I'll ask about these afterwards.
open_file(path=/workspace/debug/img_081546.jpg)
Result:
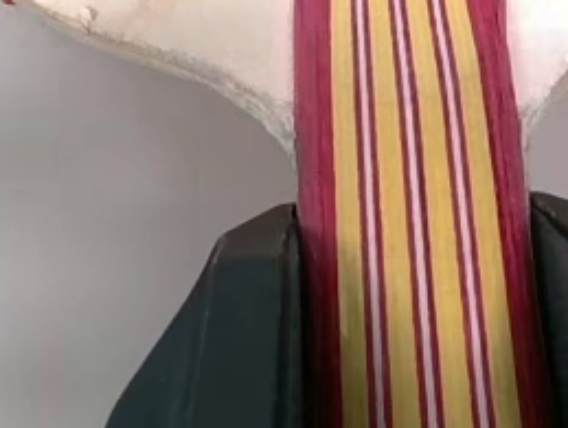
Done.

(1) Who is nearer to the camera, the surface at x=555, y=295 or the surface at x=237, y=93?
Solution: surface at x=555, y=295
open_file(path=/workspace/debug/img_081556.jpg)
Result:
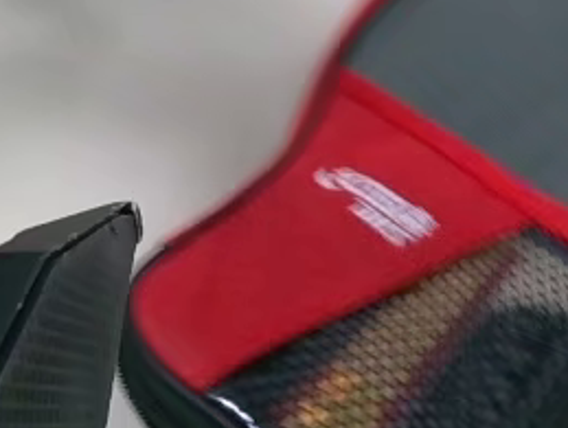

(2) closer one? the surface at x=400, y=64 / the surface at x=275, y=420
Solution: surface at x=275, y=420
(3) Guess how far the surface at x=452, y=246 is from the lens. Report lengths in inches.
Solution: 10.1
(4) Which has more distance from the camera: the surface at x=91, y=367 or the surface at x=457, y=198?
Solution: surface at x=457, y=198
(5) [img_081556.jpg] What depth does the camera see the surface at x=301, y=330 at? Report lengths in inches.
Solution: 9.7
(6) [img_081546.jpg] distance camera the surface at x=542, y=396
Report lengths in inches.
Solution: 3.1
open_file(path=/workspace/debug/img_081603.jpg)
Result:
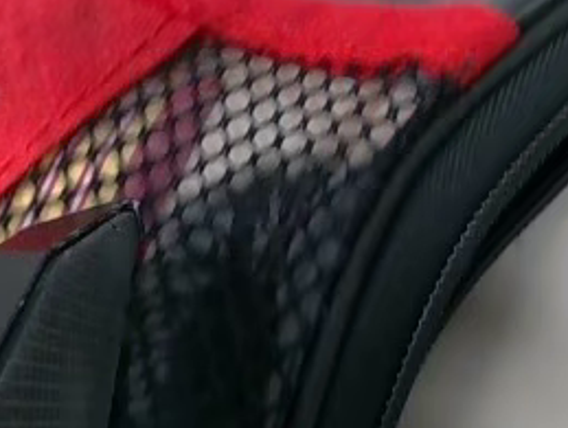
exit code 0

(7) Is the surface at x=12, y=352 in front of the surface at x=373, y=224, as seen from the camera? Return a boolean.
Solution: true
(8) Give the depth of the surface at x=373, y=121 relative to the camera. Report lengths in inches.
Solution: 4.0
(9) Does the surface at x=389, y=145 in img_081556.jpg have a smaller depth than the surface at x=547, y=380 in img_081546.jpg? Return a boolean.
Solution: false
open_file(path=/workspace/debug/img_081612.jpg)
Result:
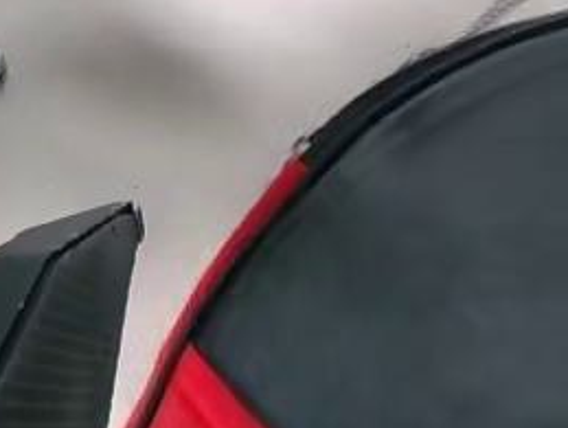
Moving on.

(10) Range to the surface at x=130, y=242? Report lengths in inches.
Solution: 4.1
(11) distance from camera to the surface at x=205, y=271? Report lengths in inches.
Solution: 9.1
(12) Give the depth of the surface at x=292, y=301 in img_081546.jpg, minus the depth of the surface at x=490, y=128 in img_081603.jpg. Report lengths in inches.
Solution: -1.1
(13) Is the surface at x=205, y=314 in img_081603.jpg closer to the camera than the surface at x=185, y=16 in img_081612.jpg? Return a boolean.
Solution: true
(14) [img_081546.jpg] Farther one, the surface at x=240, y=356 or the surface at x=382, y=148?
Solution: surface at x=382, y=148
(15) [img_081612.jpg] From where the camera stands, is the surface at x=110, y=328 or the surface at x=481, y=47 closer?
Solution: surface at x=110, y=328
